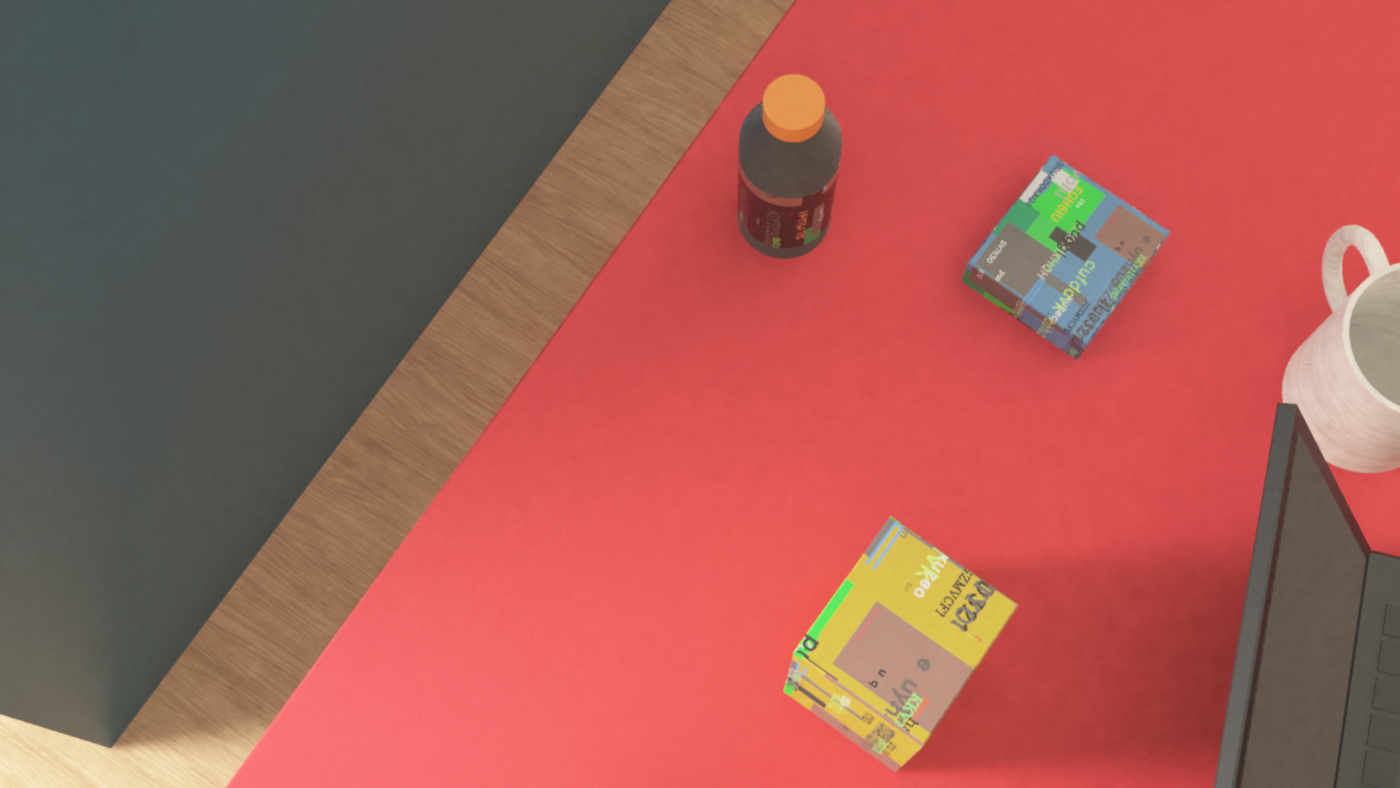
I'm wondering how far the box near (896, 644) is from the bottle near (788, 169). Use cm. Number only. -> 24.4
What's the depth to the bottle near (788, 169)? Use cm. Number only. -> 82.1
Q: distance between the spot at (518, 774) and the mug near (1333, 373)? Use cm. Number only. -> 45.1
distance camera the mug near (1333, 373)
Use cm. Number only. -> 81.8
Give me the direct distance from the spot at (1235, 614) to the spot at (938, 554). Use cm. Number only. -> 20.8
what is the distance from camera to the spot at (518, 774) minus the distance to the spot at (1254, 583)
Use cm. Number only. -> 15.5
What is the distance between the camera and the spot at (1235, 614)? Use cm. Number only. -> 85.2
